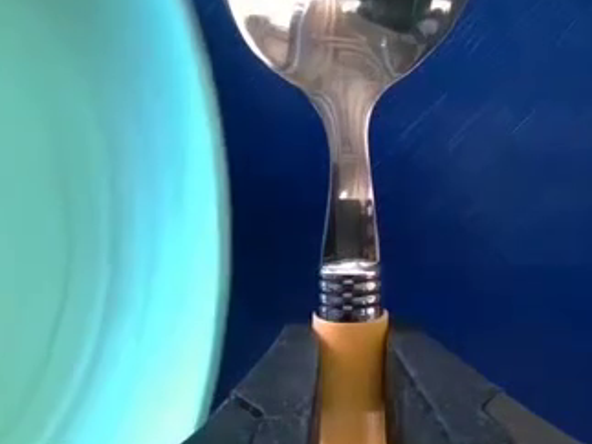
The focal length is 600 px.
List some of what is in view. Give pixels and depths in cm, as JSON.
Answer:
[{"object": "spoon", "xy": [347, 22], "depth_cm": 9.6}]

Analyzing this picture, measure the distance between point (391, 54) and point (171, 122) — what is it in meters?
0.042

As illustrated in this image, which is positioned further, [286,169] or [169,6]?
[286,169]

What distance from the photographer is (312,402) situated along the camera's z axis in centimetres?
7.3

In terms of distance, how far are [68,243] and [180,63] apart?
0.057 meters

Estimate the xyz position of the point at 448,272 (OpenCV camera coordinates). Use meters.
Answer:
(0.036, 0.012, 0.143)

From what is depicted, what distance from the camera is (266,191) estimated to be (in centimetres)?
14.1

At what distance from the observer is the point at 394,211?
0.462ft

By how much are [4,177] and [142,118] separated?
4.2cm

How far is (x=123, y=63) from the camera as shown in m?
0.120

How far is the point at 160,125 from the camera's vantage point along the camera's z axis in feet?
0.374

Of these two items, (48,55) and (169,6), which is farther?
(48,55)

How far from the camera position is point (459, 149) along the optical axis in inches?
5.47

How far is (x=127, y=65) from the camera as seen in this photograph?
0.119m

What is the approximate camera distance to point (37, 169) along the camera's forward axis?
5.35 inches

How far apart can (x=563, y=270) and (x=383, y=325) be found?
6.5cm

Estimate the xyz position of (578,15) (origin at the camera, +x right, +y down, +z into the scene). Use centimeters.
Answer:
(6.2, -4.6, 13.4)
